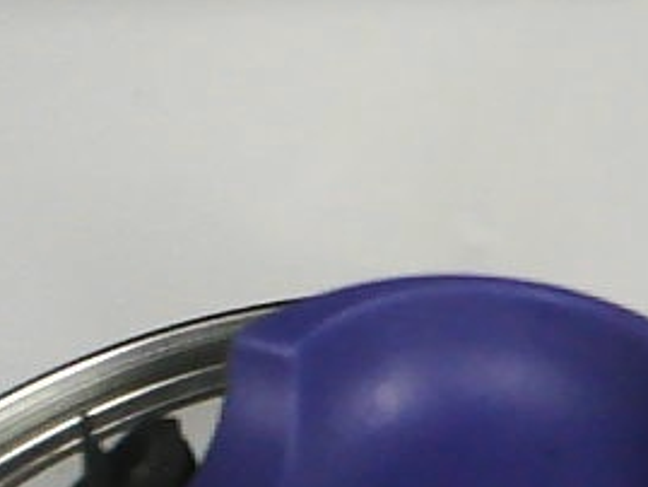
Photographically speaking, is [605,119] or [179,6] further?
[605,119]

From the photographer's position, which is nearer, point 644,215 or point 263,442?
point 263,442

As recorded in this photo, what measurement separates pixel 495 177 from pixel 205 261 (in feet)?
0.468

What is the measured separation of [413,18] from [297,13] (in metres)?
0.054

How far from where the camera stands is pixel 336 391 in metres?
0.112

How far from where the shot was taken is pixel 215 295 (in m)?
0.533

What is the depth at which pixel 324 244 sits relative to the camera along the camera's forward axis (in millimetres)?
543

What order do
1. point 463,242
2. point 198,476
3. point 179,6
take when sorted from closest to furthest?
point 198,476, point 179,6, point 463,242

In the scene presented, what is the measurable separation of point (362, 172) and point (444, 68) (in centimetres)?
6.0

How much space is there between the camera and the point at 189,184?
50.7 cm

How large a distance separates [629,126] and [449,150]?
0.102 metres

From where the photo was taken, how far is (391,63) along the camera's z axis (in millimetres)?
521

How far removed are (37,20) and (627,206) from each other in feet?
0.998

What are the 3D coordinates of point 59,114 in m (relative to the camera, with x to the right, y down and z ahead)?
(-0.101, -0.050, 0.476)

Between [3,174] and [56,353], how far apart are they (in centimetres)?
8.2

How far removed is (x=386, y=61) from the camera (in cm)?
51.9

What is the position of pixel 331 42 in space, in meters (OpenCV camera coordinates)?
(0.003, -0.086, 0.506)

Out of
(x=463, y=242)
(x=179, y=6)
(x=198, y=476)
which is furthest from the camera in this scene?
(x=463, y=242)

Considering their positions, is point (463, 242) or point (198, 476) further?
point (463, 242)

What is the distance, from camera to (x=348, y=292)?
0.391 ft

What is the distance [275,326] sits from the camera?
114mm

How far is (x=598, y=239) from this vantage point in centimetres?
60.1

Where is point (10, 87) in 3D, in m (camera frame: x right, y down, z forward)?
(-0.117, -0.059, 0.466)
